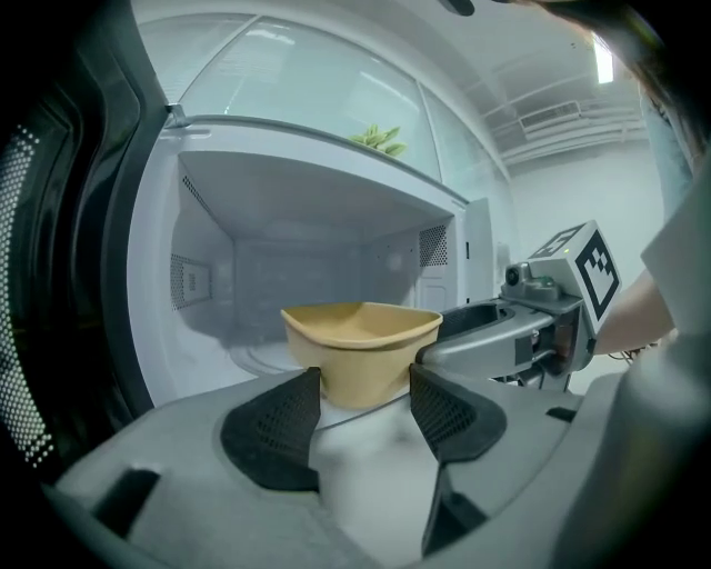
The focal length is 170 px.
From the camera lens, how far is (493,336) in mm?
84

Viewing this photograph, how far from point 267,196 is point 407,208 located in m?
0.15

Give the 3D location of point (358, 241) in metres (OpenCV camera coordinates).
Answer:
(-0.003, -0.089, 0.345)

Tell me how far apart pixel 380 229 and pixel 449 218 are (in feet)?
0.36

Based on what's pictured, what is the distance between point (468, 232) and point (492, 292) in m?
0.09

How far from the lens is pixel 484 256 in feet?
0.65

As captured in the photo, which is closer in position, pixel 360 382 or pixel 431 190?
pixel 360 382

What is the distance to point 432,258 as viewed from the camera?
22.9 centimetres

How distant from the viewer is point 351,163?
0.390ft

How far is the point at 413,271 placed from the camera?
0.26 m

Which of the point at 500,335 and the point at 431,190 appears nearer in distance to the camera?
the point at 500,335

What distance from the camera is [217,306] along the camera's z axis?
0.763 feet

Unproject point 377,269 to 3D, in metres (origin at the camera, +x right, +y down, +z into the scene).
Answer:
(0.036, -0.029, 0.336)

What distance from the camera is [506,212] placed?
146.8 centimetres

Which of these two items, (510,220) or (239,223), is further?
(510,220)

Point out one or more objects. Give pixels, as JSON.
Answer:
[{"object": "container", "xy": [362, 332]}]

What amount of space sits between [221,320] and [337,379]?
0.25 metres

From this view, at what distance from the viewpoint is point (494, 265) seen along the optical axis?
190mm
